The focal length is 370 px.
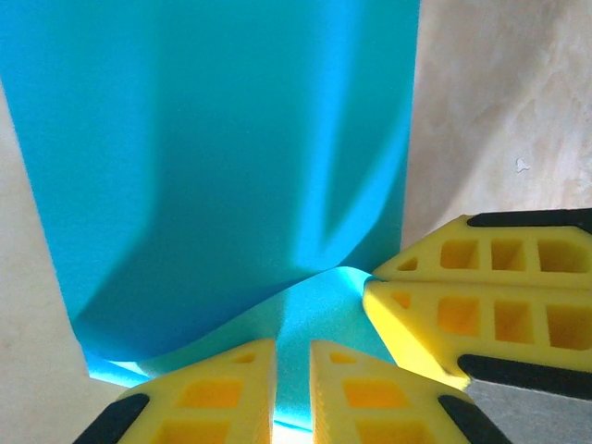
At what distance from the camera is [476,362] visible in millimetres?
82

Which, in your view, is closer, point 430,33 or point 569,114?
point 430,33

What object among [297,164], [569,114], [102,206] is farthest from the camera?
[569,114]

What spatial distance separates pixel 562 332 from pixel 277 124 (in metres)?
0.084

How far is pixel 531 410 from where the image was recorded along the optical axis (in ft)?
0.260

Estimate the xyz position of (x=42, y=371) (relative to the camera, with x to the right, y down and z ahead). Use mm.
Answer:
(-45, 27, 66)

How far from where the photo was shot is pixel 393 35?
10.2 cm

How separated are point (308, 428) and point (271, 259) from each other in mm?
59

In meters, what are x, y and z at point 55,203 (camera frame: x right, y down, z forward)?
(-0.040, -0.004, 0.062)

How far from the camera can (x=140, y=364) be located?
0.077 meters

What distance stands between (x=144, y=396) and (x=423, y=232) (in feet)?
0.353

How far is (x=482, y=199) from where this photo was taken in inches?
6.28

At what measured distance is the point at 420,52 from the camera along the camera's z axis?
0.112 m

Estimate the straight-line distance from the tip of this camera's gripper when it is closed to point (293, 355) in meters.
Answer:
0.012

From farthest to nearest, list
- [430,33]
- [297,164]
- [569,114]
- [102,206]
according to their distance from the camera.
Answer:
[569,114]
[430,33]
[297,164]
[102,206]

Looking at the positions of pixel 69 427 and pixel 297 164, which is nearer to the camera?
pixel 69 427

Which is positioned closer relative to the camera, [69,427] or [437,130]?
[69,427]

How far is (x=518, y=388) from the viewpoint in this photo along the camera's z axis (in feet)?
0.248

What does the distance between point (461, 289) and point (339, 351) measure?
0.127 ft

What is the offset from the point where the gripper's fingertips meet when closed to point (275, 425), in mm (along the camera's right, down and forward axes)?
(-5, 25, 14)

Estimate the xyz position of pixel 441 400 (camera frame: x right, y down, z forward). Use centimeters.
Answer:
(2.7, 3.1, 6.3)

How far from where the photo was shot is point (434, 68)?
0.388ft

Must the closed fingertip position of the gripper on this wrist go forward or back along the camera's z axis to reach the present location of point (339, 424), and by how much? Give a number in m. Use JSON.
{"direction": "back", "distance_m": 0.037}

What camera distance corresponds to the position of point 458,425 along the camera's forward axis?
5.6 centimetres

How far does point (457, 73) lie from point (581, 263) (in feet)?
0.244

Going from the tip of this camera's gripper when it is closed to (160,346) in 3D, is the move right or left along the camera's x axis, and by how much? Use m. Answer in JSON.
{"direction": "left", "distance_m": 0.029}

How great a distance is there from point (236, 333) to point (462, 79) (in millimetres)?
117
